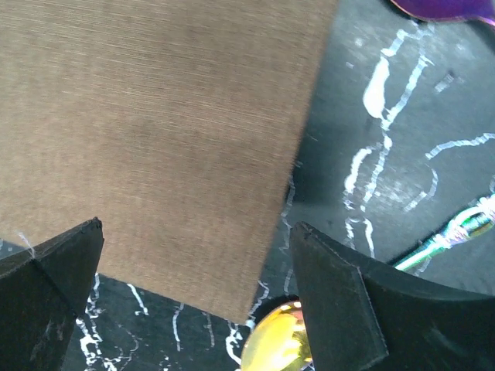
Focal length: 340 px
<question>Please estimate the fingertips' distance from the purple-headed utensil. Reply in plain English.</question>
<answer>Around 13.7 centimeters to the purple-headed utensil.</answer>
